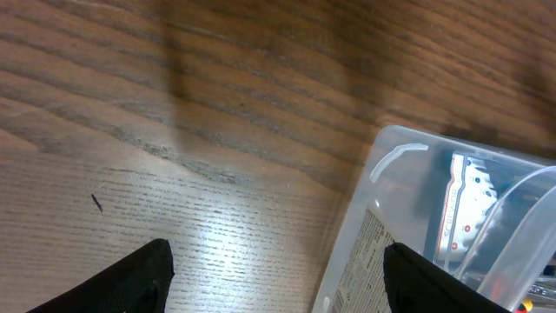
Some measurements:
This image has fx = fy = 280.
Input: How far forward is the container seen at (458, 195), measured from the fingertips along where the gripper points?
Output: About 0.082 metres, forward only.
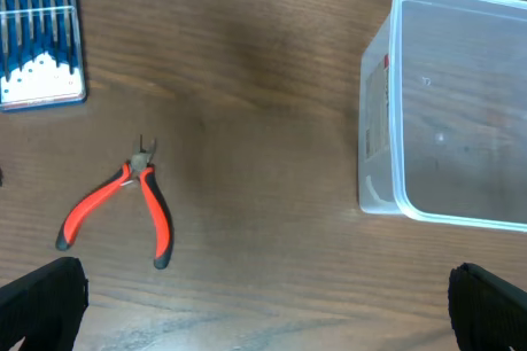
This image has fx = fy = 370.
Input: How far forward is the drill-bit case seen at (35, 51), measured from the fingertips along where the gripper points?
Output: About 0.255 metres, forward only.
